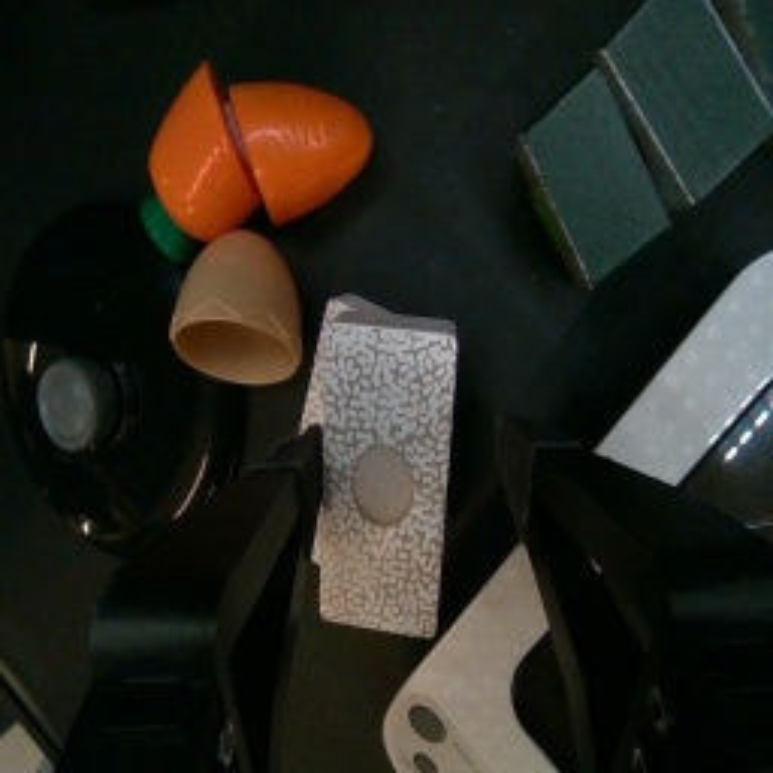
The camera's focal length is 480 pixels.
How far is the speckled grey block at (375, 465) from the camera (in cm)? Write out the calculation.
Real size ≈ 3.5 cm
Endpoints: (327, 462), (444, 470)
Size in pixels = √((444 − 327)² + (470 − 462)²) = 117 px
Distance from the camera = focal length × real size / size in pixels = 480 × 3.5 / 117 = 14.4 cm
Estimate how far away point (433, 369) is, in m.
0.135
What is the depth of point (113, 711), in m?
0.068
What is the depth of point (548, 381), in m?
0.159
